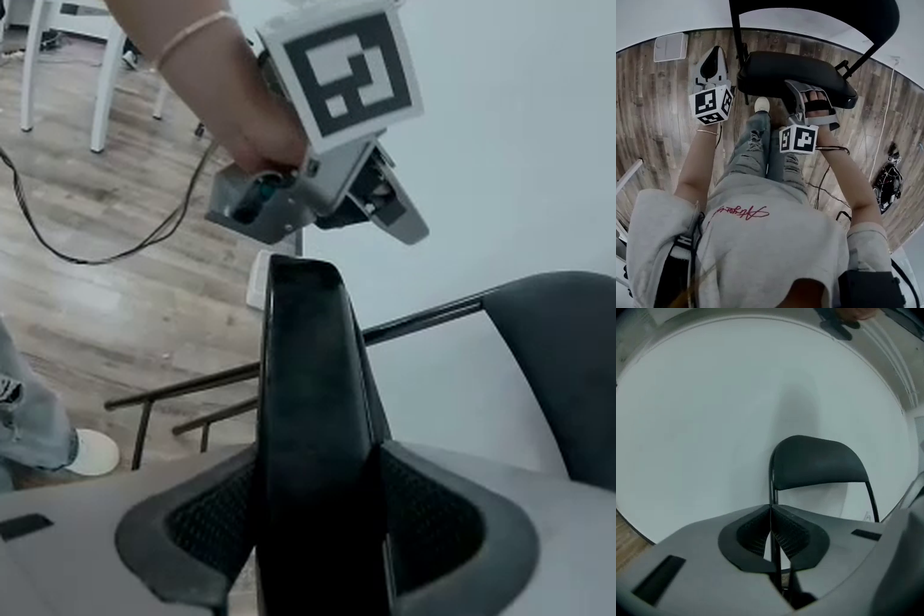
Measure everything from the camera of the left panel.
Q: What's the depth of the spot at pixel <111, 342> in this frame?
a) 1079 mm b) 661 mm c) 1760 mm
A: b)
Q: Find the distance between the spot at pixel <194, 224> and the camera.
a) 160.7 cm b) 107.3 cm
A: b)
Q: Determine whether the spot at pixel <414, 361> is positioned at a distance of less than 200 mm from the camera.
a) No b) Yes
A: a)
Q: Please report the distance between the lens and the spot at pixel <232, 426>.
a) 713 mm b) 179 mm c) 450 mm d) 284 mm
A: a)
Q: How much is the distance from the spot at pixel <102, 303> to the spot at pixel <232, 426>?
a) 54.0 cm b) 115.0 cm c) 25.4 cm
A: a)
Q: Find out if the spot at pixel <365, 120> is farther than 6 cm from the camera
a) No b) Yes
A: b)
